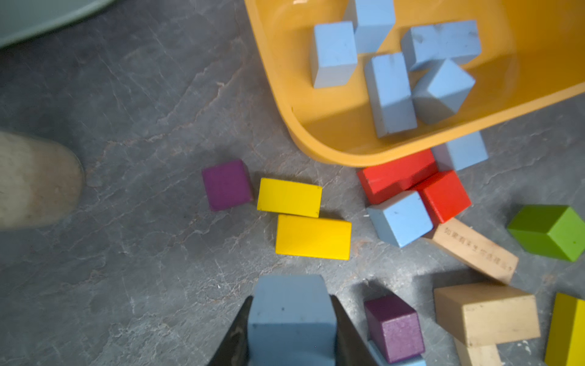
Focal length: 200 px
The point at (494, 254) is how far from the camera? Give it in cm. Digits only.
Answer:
17.0
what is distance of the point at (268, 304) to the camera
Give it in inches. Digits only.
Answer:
3.1
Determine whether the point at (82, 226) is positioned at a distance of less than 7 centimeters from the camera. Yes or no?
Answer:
no
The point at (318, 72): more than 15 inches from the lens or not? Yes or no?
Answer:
no
